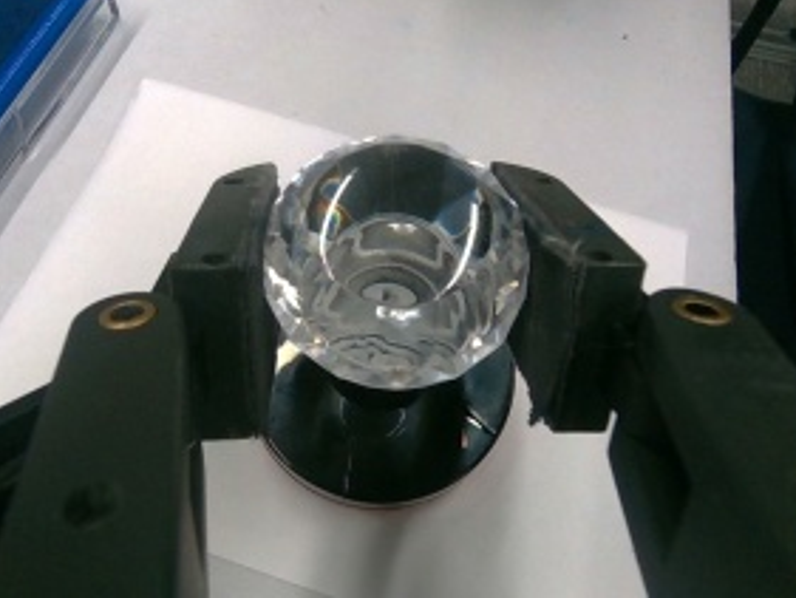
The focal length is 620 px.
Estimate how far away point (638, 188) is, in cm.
16.3
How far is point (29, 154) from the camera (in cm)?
16.0
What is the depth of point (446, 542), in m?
0.121
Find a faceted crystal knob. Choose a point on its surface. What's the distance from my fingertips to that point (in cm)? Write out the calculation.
Where the fingertips would meet: pixel (379, 231), depth ≈ 10.8 cm
Faceted crystal knob: pixel (395, 250), depth ≈ 9.7 cm
Ahead = object depth - fingertip depth = 9.7 - 10.8 = -1.1 cm
Right of the fingertips ≈ 0.2 cm
Down from the fingertips ≈ 0.3 cm
Distance = √(ahead² + right² + down²) = √((-1.1)² + 0.2² + 0.3²) = 1.2 cm
